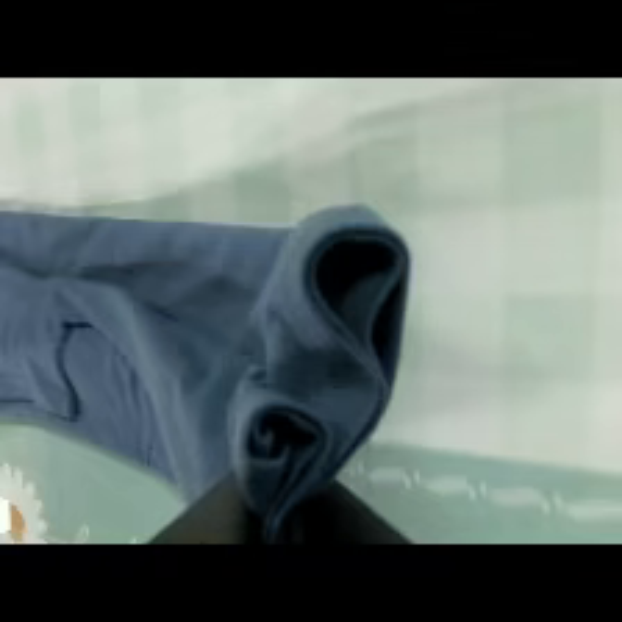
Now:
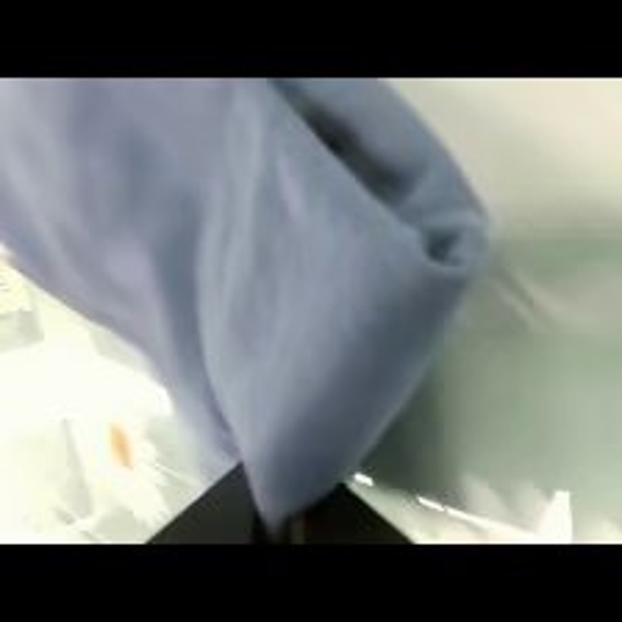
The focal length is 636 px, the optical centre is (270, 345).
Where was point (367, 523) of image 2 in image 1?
on the gripper
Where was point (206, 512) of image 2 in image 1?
on the gripper
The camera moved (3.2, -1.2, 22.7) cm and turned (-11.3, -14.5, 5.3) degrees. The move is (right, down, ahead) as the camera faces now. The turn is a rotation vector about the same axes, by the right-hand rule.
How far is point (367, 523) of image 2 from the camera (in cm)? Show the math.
Match in image 1: it moves with the camera, so can't triangulate
Estimated depth ≈ 14.0 cm
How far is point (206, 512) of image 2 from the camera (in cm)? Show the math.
Match in image 1: it moves with the camera, so can't triangulate
Estimated depth ≈ 14.6 cm
